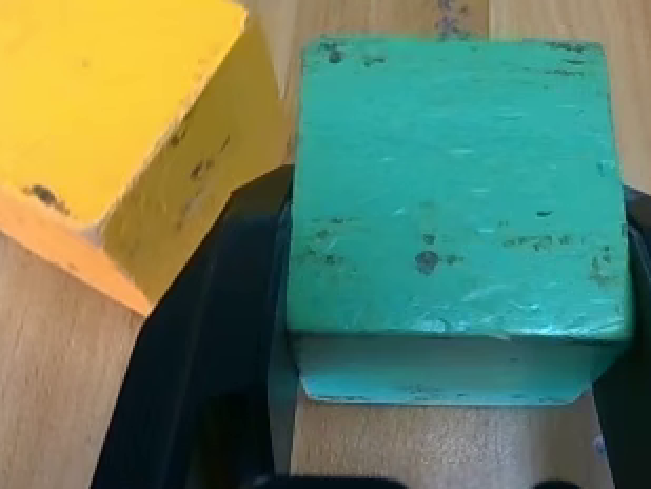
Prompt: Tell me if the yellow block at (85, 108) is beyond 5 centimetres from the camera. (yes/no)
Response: yes

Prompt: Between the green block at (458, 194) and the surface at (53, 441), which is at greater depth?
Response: the surface at (53, 441)

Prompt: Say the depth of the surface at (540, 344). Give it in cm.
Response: roughly 9.9 centimetres

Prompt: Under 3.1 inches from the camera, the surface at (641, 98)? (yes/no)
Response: no

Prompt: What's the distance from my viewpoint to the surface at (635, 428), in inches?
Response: roughly 3.7 inches

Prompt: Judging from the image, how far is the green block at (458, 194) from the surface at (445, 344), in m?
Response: roughly 0.019 metres

